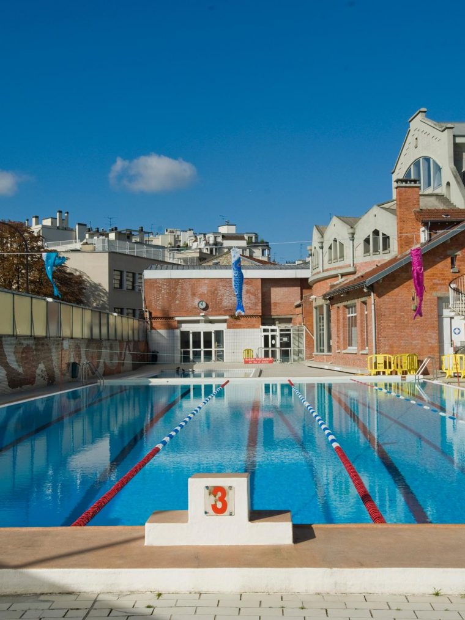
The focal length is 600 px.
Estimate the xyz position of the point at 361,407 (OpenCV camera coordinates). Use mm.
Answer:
(3211, 2433, 15078)

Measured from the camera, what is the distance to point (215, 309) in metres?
37.8

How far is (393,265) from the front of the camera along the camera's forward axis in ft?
73.1

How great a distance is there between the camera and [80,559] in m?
4.36

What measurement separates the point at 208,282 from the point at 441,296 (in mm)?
17648

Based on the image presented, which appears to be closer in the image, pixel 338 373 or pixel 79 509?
pixel 79 509

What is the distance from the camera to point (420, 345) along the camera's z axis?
23031mm

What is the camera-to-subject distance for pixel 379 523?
16.8 feet

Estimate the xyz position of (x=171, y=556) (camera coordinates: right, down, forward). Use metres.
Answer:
(-0.45, 1.80, 4.42)

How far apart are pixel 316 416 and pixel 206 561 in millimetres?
9166

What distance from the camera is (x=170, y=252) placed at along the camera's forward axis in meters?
63.4

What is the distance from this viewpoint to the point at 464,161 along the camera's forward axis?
114ft

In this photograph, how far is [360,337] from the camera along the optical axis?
24656 millimetres

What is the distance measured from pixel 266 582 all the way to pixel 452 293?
817 inches

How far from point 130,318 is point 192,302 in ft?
17.3

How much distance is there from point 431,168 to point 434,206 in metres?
6.80

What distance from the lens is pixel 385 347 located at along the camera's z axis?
75.4ft

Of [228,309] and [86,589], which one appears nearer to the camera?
[86,589]

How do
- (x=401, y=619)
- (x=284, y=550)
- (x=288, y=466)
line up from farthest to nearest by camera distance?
1. (x=288, y=466)
2. (x=284, y=550)
3. (x=401, y=619)

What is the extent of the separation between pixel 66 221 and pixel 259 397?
178ft

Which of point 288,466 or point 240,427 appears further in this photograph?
point 240,427

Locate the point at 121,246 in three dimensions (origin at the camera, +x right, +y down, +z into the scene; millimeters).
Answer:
(-9709, -5590, 52875)

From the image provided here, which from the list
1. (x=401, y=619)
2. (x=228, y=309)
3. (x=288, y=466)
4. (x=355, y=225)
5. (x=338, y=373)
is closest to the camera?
(x=401, y=619)
